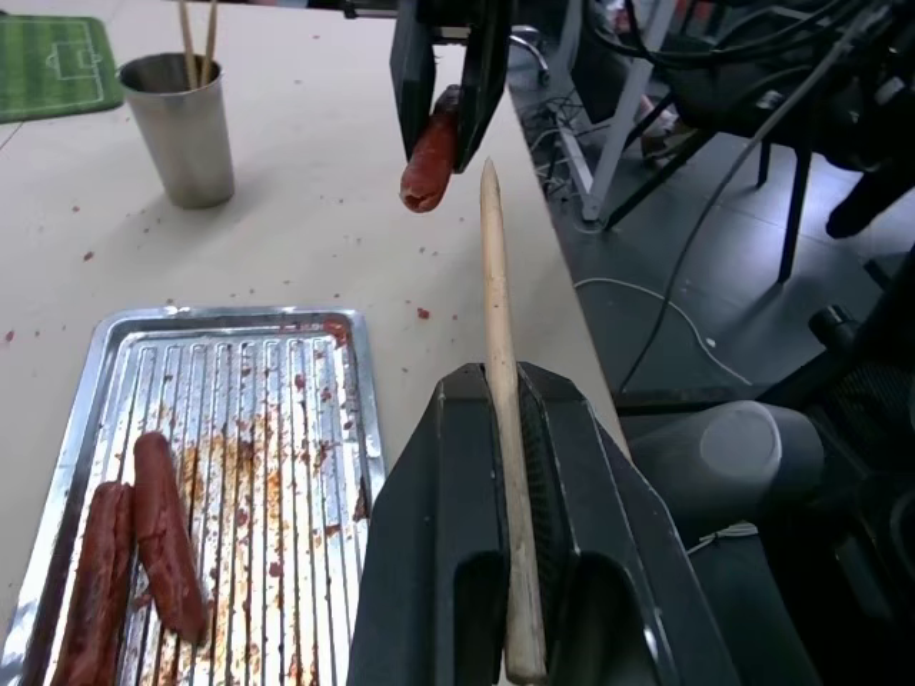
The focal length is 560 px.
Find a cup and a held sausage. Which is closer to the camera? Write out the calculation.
Cup: at (179, 129), depth ≈ 34.8 cm
Held sausage: at (428, 150), depth ≈ 19.7 cm
Compare the depths: 19.7 < 34.8
Answer: held sausage
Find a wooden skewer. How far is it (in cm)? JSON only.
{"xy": [492, 358], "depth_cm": 9.5}
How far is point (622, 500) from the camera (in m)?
0.064
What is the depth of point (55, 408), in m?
0.270
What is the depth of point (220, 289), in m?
0.335
